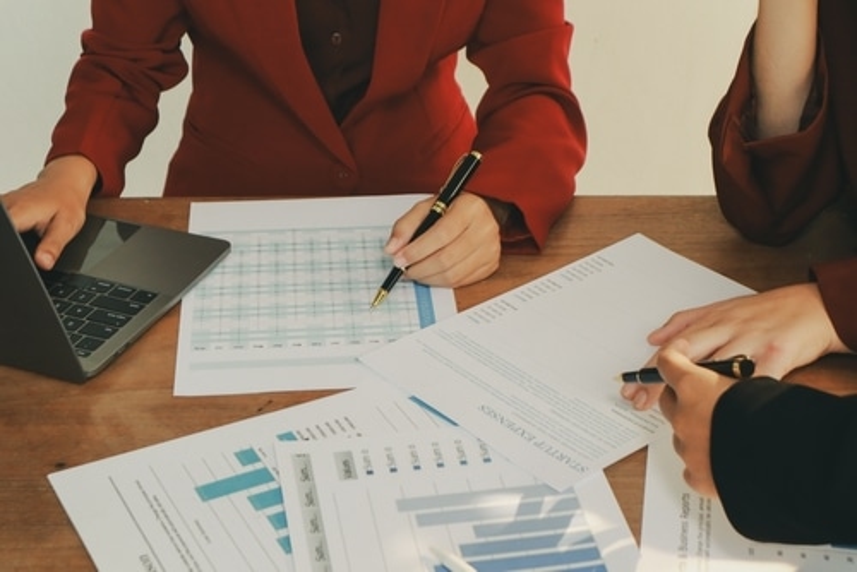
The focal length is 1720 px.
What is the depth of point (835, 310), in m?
1.225
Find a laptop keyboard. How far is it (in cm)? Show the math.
Location: (93, 307)
Edges: (53, 302), (141, 310)
Span in pixels = sqrt((141 - 53)^2 + (310 - 302)^2) = 88 px
Real span: about 6.4 cm
Distance = focal length * real span / span in pixels = 1720 * 6.4 / 88 = 125.1 cm
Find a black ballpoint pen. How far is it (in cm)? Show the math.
Location: (436, 213)
Edges: (371, 307), (477, 151)
Span in pixels = sqrt((477 - 371)^2 + (307 - 151)^2) = 189 px
Real span: about 14.8 cm
Distance = focal length * real span / span in pixels = 1720 * 14.8 / 189 = 134.7 cm
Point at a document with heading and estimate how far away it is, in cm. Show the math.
Location: (556, 358)
Edges: (439, 410), (731, 280)
Span in pixels = sqrt((731 - 439)^2 + (410 - 280)^2) = 320 px
Real span: about 22.5 cm
Distance = focal length * real span / span in pixels = 1720 * 22.5 / 320 = 120.9 cm
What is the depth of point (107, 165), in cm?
141.2
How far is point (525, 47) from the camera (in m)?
1.475
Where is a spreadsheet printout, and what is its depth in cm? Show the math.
Location: (295, 295)
Edges: (179, 346), (419, 199)
Span in pixels = sqrt((419 - 179)^2 + (346 - 199)^2) = 281 px
Real span: about 20.9 cm
Distance = focal length * real span / span in pixels = 1720 * 20.9 / 281 = 127.9 cm
